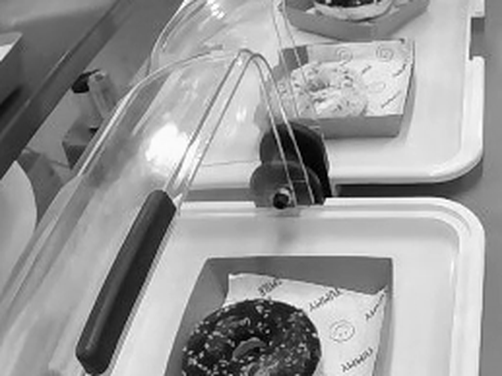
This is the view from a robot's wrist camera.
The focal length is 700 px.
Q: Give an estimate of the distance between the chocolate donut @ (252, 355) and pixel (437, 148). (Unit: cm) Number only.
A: 25.4
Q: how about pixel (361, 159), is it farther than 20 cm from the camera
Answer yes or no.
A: Yes
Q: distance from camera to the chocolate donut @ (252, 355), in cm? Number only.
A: 45.0
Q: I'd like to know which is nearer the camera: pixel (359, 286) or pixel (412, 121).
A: pixel (359, 286)
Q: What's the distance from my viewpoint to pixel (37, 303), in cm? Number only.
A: 34.5
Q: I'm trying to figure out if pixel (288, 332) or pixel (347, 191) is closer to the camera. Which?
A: pixel (288, 332)
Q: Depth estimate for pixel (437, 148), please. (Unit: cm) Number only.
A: 58.6
